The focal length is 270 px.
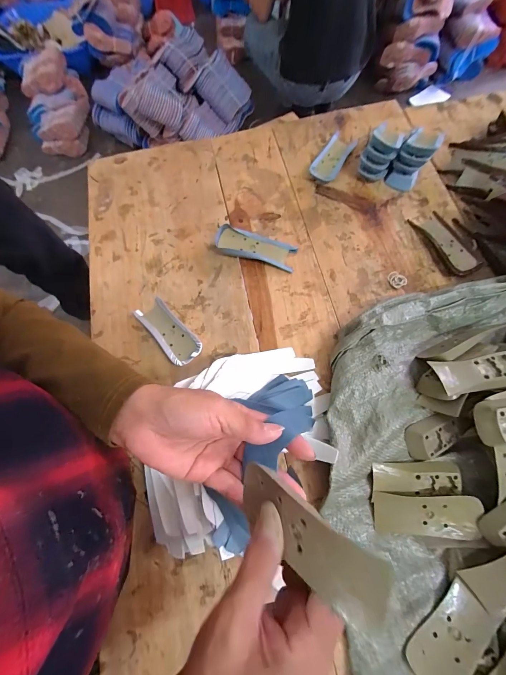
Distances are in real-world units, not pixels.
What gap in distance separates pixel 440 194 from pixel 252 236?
0.327 m

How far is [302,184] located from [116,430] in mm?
470

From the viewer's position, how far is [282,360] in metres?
0.369

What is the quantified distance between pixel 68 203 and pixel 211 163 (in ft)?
4.517

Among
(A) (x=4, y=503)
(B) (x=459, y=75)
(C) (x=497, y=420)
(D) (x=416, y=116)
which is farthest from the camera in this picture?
(B) (x=459, y=75)

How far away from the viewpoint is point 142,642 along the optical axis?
0.933 feet

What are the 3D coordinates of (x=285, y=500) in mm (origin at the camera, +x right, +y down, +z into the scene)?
(21, 104, 172)

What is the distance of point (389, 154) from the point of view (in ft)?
1.396

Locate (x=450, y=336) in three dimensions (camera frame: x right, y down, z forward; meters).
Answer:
(0.271, -0.001, 0.368)

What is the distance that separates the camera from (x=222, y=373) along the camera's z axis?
1.076 feet

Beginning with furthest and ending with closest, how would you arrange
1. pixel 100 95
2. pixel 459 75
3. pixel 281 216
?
1. pixel 459 75
2. pixel 100 95
3. pixel 281 216

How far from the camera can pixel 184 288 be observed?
1.349 ft

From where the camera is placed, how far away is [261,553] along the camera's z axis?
6.37 inches

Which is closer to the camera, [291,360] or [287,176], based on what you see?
[291,360]

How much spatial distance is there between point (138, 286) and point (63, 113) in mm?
1612

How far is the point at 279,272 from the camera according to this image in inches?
16.47

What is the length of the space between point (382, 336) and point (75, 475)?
1.119 feet

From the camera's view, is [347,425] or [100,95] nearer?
[347,425]

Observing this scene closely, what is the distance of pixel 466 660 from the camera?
251 mm

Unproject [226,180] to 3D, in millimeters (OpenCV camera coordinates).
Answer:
(-47, -280, 478)

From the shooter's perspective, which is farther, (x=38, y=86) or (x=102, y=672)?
(x=38, y=86)

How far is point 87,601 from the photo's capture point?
0.565ft

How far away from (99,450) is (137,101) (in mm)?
1578
